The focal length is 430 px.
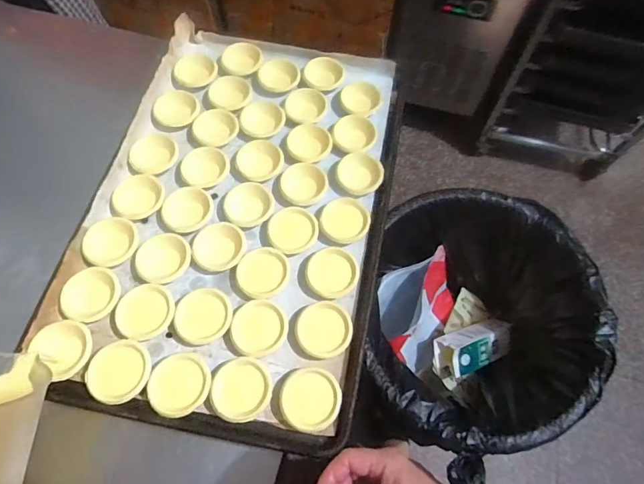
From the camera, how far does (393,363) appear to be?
2.706 feet

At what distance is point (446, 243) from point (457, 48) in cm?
71.5

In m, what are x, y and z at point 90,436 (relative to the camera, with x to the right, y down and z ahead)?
(-0.265, 0.222, 0.516)

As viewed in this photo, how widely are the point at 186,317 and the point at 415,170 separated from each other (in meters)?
1.201

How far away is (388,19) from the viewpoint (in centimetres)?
123.8

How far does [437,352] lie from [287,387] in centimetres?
60.9

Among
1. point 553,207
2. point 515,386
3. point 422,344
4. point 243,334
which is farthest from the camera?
point 553,207

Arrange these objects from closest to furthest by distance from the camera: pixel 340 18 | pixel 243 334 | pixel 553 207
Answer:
1. pixel 243 334
2. pixel 340 18
3. pixel 553 207

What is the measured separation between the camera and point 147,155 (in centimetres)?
64.4

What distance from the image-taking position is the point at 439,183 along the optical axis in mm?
1577

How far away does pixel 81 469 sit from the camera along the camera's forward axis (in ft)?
1.667

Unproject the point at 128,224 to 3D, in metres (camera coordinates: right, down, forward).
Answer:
(-0.263, -0.025, 0.596)

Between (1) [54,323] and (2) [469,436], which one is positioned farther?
(2) [469,436]

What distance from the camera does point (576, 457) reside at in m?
1.157

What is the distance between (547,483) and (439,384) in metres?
0.469

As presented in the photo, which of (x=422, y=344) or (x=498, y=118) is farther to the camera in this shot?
(x=498, y=118)

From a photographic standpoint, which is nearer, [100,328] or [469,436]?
[100,328]

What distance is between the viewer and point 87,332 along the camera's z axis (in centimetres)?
54.0

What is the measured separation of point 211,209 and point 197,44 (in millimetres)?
328

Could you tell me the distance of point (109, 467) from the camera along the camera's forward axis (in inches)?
20.06

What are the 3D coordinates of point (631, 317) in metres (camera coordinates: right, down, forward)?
(1.036, 0.251, 1.394)

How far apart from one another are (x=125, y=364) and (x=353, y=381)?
0.888 ft

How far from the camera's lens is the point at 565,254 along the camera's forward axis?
893 millimetres
